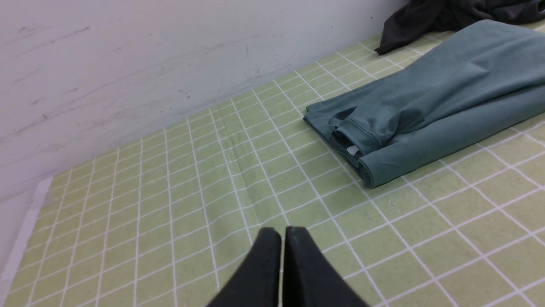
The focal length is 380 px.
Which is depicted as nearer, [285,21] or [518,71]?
[518,71]

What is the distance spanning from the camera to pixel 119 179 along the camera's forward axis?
0.647 m

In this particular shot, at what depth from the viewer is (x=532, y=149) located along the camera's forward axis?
0.415m

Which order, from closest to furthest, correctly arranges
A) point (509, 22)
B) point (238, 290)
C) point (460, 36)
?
point (238, 290) → point (460, 36) → point (509, 22)

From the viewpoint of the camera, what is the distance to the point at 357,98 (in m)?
0.600

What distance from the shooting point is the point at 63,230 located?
57.7cm

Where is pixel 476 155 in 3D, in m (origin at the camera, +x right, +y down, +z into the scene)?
(0.227, -0.003, 0.433)

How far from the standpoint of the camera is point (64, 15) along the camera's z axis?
629mm

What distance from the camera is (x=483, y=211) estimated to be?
0.372 meters

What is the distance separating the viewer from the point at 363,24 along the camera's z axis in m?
0.791

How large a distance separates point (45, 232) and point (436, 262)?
0.550 m

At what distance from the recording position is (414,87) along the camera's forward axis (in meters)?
0.506

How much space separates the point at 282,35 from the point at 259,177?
352 millimetres

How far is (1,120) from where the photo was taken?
0.681 m

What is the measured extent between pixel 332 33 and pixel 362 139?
0.397 metres

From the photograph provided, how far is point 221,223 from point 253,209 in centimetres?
4.4

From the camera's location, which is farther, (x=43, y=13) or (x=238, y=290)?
(x=43, y=13)

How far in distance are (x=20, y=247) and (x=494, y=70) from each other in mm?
703

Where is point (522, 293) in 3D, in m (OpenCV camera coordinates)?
(0.194, 0.106, 0.301)

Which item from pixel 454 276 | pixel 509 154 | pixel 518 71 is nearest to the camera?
pixel 454 276

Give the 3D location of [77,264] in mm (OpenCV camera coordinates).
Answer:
(-256, 137, 503)

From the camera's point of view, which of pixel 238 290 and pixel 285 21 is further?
pixel 285 21

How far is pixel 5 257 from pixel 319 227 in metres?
0.481
